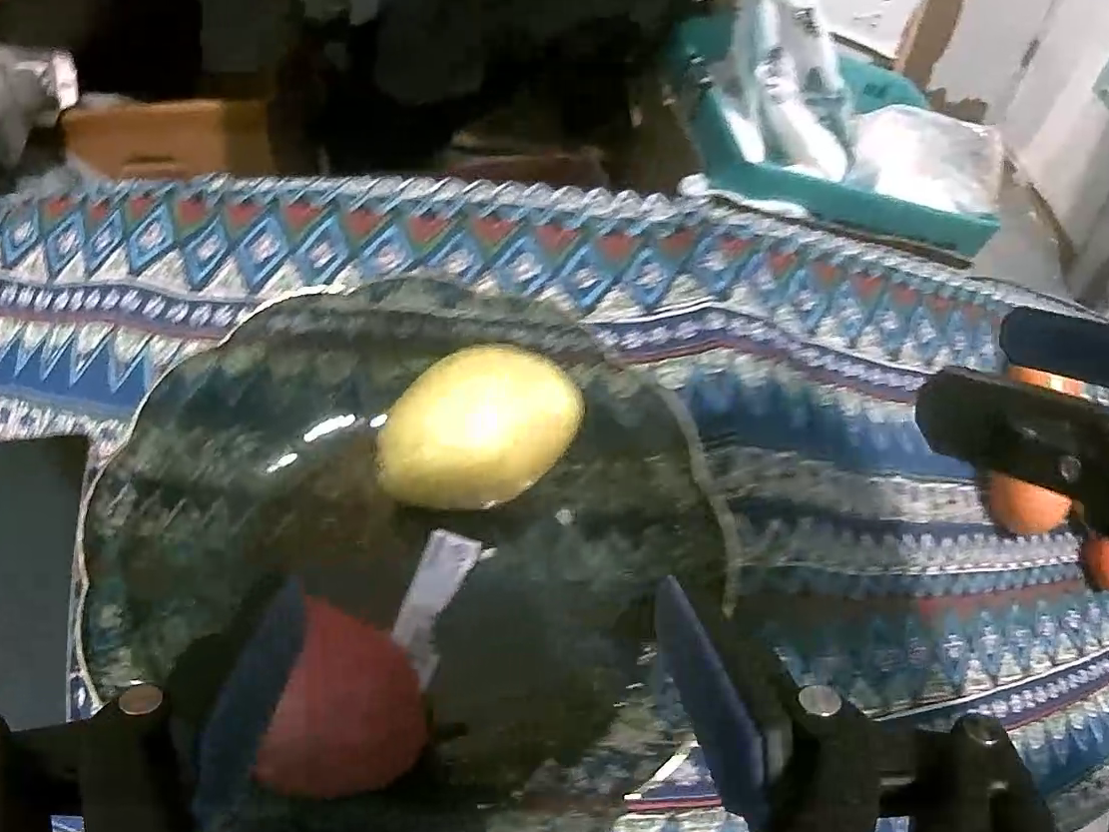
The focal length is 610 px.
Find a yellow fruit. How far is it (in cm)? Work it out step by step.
Pixel: (478, 429)
Opposite edges: (403, 503), (547, 359)
Size in the image = √((547 - 403)² + (503 - 359)²) = 204 px
Physical size ≈ 7.8 cm
Distance = focal length · physical size / size in the image = 610 · 7.8 / 204 = 23.3 cm
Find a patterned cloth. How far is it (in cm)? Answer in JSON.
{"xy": [34, 317], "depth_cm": 29.0}
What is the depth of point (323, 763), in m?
0.16
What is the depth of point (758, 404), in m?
0.27
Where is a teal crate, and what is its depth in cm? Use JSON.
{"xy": [700, 42], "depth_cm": 50.6}
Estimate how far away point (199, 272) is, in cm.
31.0
